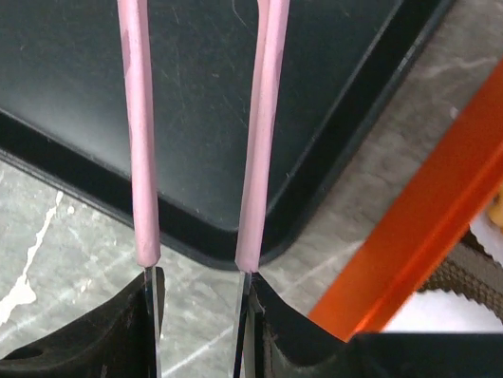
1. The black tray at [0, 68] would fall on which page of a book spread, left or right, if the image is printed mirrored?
right
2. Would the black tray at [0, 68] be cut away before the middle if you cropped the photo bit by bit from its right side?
no
